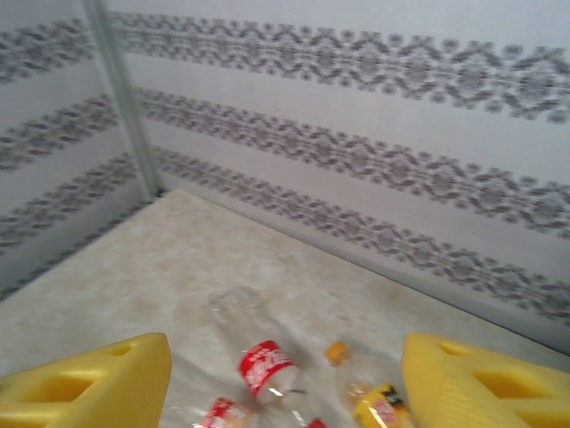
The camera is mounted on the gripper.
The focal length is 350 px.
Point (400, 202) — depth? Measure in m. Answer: 0.518 m
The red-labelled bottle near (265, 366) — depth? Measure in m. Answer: 0.421 m
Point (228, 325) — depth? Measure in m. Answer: 0.539 m
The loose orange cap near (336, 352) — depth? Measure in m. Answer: 0.452 m
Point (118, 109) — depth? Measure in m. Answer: 0.726 m
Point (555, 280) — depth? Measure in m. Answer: 0.449 m
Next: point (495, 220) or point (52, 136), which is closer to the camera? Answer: Point (495, 220)
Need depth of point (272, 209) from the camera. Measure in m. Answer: 0.688 m
